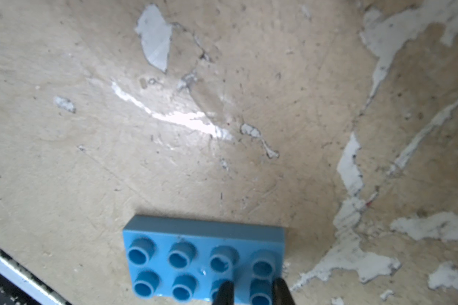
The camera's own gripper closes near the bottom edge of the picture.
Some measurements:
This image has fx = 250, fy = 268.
Homework: given the wrist camera view, must the robot's hand move up or down to point directly at the blue lego brick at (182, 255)? Format: JSON Answer: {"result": "up"}
In this picture, how far from the camera is the blue lego brick in cm? Format: JSON Answer: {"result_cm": 9.3}
Identify whether the blue lego brick is left or right of the gripper in the image. Format: JSON Answer: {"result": "left"}
